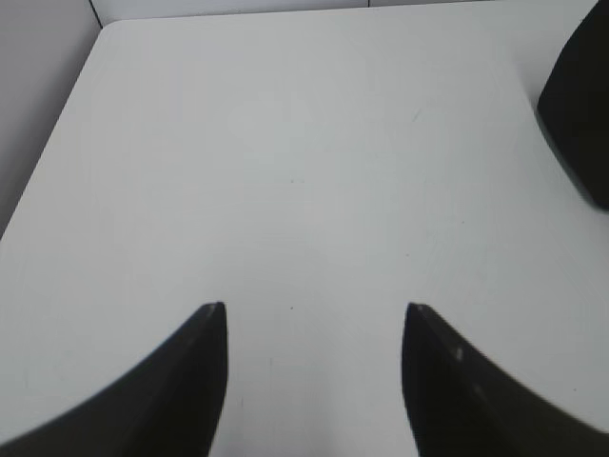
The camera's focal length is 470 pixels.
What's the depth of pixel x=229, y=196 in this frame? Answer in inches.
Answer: roughly 18 in
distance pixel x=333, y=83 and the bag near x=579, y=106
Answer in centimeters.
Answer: roughly 27 cm
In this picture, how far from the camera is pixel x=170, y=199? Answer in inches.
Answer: roughly 19 in
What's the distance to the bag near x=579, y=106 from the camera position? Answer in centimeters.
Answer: roughly 44 cm
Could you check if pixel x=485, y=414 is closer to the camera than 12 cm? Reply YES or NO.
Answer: YES
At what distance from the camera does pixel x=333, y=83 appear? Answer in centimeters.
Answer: roughly 58 cm
